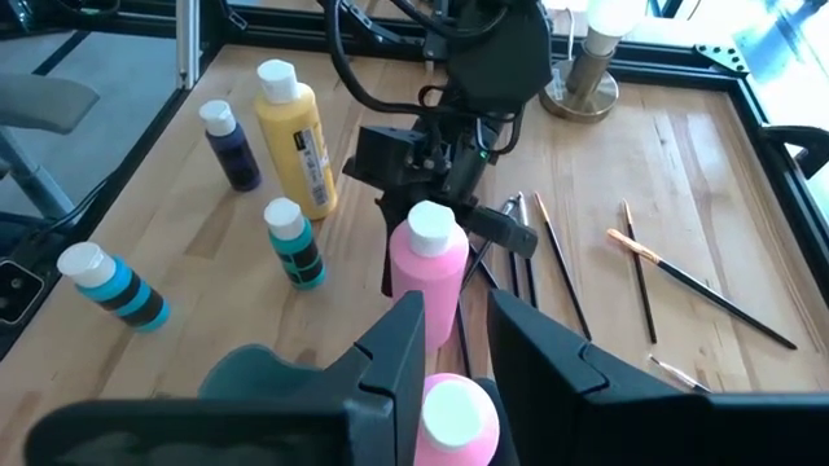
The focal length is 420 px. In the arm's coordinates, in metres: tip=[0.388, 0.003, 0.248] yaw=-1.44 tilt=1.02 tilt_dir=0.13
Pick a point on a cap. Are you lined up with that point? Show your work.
Cap: at (456, 414)
Spot straight below the gripper: (446, 403)
Error right in the image ≈ 0.004 m
Error up in the image ≈ -0.005 m
Image right, in the arm's axes = (cos(yaw), sin(yaw)) = (cos(-1.44), sin(-1.44)) = (0.130, -0.991)
Image up, in the arm's axes = (-sin(yaw), cos(yaw)) = (0.991, 0.130)
Move = error right × image right + error up × image up = 0.004 × (0.130, -0.991) + (-0.005) × (0.991, 0.130) = (-0.004, -0.005) m
New position = tip + move = (0.388, 0.003) + (-0.004, -0.005) = (0.384, -0.002) m
Length of the move = √((-0.004)² + (-0.005)²) = 0.006 m
Lined up (within 0.02 m)? 0.006 < 0.02, so yes
